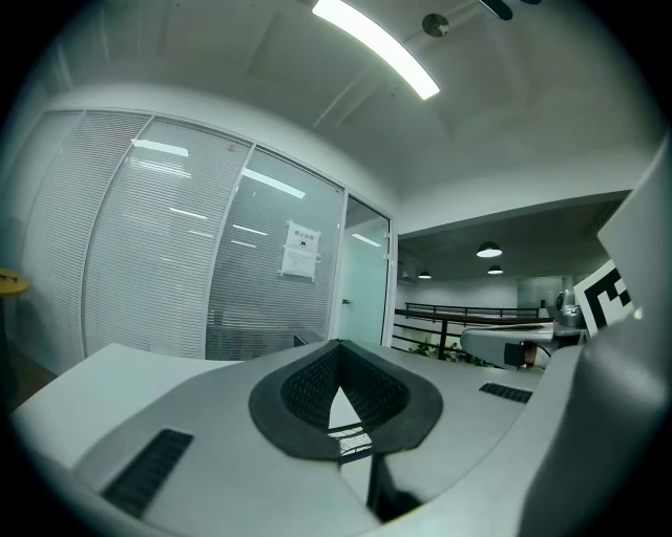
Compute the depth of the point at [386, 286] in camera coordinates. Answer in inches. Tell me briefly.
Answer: The point at [386, 286] appears at a camera distance of 92 inches.
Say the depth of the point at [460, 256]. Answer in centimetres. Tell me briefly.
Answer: The point at [460, 256] sits 588 centimetres from the camera.
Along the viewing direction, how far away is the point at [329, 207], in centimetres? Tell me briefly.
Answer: The point at [329, 207] has a depth from the camera of 176 centimetres.
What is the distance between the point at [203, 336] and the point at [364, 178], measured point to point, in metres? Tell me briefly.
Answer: The 3D distance between the point at [203, 336] and the point at [364, 178] comes to 2.63 metres.
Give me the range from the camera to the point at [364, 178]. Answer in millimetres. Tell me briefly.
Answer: The range from the camera to the point at [364, 178] is 2159 millimetres.
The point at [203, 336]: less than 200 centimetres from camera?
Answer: Yes.
